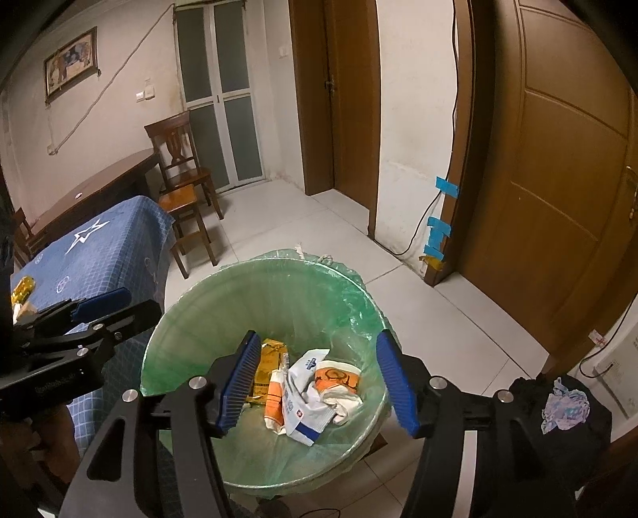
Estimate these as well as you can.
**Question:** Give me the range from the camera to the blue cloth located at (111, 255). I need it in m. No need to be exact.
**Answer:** 0.31 metres

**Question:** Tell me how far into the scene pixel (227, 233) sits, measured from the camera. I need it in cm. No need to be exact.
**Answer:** 173 centimetres

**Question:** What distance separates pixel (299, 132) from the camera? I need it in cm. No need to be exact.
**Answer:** 176 centimetres

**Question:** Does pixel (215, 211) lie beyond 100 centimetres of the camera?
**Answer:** Yep

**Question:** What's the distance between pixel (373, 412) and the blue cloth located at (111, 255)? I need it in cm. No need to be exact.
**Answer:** 45 centimetres

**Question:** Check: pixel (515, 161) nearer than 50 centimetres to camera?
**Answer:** Nope

